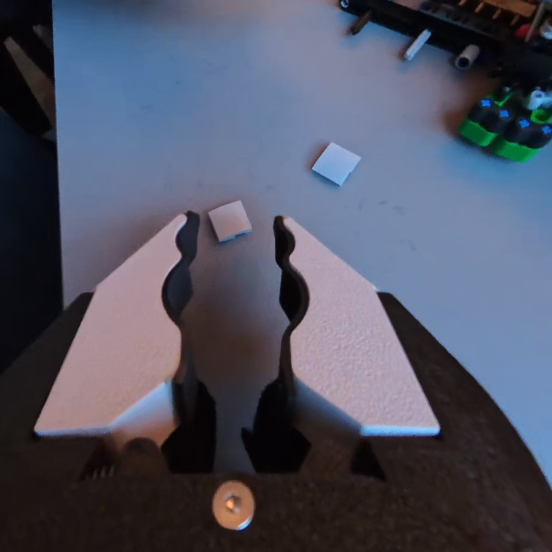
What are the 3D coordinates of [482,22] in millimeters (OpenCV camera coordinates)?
(98, -123, 179)

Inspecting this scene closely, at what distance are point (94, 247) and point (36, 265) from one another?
4.82 inches

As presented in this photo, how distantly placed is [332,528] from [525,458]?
0.119 feet

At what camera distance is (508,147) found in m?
0.158

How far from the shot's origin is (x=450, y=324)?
0.504ft

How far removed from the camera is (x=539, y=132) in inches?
5.88

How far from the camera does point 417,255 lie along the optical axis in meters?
0.162

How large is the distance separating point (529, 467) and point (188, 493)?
5.4 centimetres

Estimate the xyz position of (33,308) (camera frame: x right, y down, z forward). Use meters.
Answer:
(-0.183, 0.024, 0.254)

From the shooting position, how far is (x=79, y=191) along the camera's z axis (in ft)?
0.606

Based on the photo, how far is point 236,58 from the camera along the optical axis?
198mm

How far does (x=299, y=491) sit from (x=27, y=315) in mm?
271

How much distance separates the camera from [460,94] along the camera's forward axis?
18.0cm

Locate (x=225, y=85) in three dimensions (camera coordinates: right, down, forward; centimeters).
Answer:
(-3.0, -10.7, 19.4)

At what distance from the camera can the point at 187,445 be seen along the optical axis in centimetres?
14.8

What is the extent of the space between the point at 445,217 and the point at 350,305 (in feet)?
0.318

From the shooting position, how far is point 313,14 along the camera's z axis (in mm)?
201
